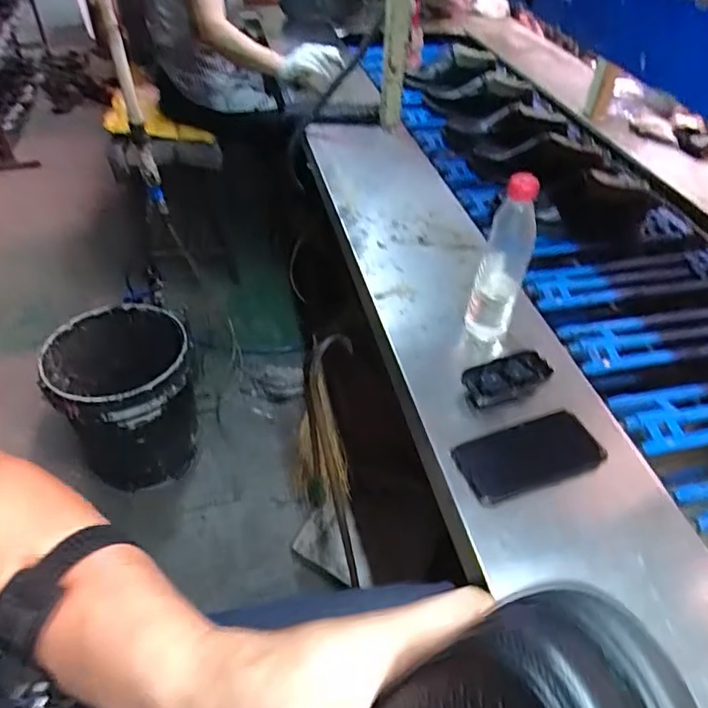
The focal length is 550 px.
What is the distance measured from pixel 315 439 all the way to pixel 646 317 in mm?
637

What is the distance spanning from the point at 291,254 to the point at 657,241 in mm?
1073

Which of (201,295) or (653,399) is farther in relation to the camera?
(201,295)

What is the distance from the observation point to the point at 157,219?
1.87 meters

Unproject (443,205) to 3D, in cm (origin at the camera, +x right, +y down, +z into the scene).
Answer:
(17.3, -28.7, 107.2)

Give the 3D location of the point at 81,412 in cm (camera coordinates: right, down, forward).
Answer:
(-56.4, 12.1, 114.8)

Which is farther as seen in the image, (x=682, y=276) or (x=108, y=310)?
(x=108, y=310)

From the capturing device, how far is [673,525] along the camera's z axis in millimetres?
569

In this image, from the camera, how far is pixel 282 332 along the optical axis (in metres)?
1.91

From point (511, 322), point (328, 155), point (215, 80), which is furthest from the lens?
point (215, 80)

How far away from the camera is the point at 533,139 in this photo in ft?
3.85

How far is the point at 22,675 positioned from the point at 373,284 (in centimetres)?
67.2

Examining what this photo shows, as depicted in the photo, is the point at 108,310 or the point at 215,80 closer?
the point at 108,310

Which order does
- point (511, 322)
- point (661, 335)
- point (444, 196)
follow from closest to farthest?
point (511, 322)
point (661, 335)
point (444, 196)

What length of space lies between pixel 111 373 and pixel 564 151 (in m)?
1.14

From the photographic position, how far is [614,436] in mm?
631

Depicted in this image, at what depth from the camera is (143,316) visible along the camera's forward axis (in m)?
1.35

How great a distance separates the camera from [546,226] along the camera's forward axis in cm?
105.1

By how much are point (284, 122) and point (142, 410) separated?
84.5cm

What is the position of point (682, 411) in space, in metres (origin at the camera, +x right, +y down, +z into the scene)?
(0.440, 0.077, 0.742)

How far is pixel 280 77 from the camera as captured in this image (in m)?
1.49

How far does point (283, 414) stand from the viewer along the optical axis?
1.65 m

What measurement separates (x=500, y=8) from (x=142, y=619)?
2.62 metres
